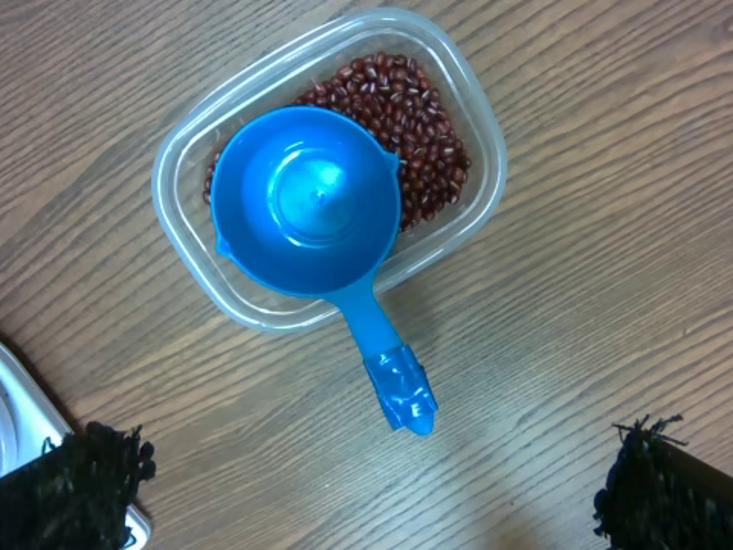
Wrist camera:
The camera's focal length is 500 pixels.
Wrist image vertical direction from the tool axis for the bowl at (394,31) = up
tool-frame planar end effector move to the bright blue scoop at (307,190) = 4cm left and 0cm up
the bright blue scoop at (307,190) depth value = 27cm
end effector to the bowl at (394,31) axial = 17cm
